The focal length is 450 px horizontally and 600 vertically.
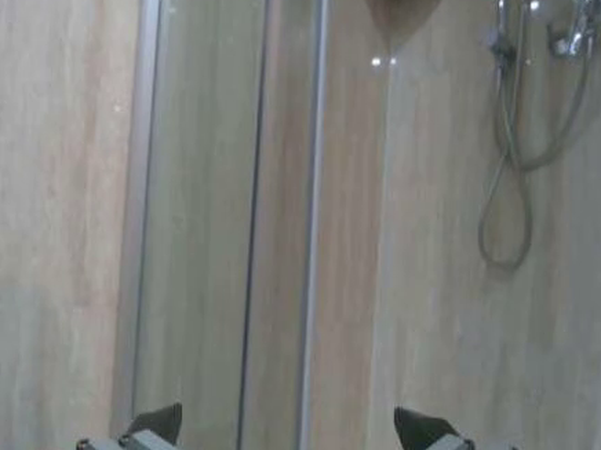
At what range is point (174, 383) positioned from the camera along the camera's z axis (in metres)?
0.762

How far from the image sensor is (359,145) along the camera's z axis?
1.419m

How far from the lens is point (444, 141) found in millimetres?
1367

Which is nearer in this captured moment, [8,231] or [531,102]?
[8,231]

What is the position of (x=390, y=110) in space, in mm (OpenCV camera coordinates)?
(290, -274, 1512)

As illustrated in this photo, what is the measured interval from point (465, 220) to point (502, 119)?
0.220m

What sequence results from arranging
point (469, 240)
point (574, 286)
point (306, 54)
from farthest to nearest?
point (469, 240) > point (574, 286) > point (306, 54)

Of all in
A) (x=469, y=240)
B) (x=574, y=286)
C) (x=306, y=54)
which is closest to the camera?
(x=306, y=54)

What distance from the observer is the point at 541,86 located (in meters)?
1.210

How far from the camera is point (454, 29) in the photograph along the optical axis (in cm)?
140.1

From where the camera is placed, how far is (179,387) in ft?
2.445

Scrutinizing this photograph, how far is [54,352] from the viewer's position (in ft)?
2.634

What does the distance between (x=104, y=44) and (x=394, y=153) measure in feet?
2.990

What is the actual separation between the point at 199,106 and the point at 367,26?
0.820m

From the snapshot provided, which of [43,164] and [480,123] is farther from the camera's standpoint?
[480,123]

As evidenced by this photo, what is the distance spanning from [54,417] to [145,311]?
22.1cm

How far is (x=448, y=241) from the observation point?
4.314ft

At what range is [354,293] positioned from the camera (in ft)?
4.560

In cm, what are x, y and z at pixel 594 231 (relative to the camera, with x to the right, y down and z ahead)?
(67.0, 1.5, 108.3)

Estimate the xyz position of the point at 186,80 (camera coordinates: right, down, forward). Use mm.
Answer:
(-212, -202, 849)

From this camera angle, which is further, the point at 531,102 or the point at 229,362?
the point at 531,102

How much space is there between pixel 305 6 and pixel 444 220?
0.813 m

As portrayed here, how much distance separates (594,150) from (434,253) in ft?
1.366
